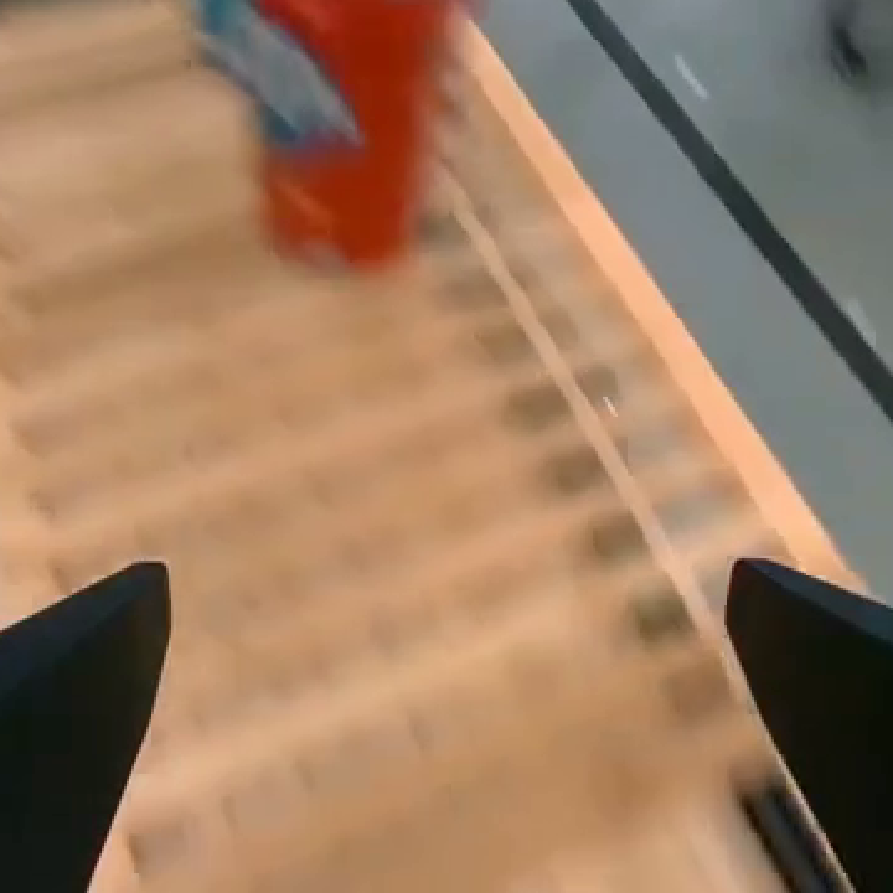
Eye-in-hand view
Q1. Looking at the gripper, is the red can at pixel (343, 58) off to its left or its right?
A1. left

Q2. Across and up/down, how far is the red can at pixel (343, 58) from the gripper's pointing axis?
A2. 0.021 m left, 0.079 m up

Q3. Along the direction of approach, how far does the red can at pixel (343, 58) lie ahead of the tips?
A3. about 0.137 m

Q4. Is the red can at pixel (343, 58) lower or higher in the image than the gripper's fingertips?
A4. higher

